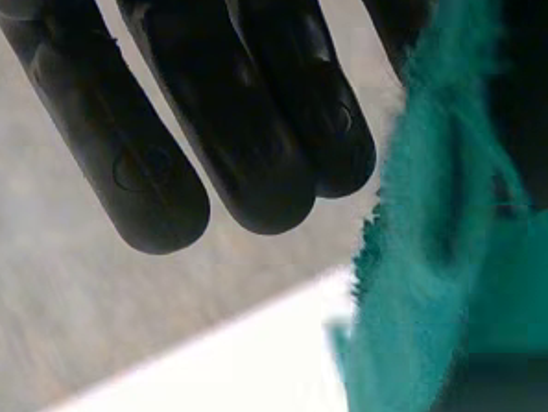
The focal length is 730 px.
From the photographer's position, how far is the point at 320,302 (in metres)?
0.55

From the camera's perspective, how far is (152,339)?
0.61 meters

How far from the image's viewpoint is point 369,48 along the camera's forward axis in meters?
0.59

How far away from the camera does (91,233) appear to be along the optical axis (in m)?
0.60

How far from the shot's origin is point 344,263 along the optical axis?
2.006 feet

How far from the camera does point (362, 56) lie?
1.952ft

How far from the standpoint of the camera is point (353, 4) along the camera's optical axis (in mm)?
590

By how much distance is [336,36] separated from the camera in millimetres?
592

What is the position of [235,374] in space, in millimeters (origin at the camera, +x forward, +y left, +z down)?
(478, 25, 111)

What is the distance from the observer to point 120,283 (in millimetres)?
607
